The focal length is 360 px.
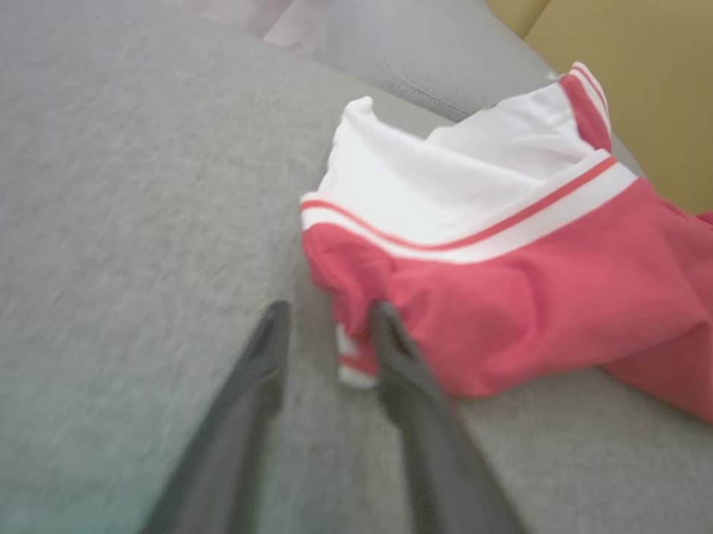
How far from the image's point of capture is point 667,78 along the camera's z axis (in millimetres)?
743

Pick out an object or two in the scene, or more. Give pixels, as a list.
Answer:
- garment (520, 297)

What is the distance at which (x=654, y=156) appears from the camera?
71.3cm

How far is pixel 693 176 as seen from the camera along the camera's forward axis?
2.105ft

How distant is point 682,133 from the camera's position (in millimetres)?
681

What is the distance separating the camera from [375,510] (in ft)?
0.301

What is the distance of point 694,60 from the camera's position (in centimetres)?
69.5

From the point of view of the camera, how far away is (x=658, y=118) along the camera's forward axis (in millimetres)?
734
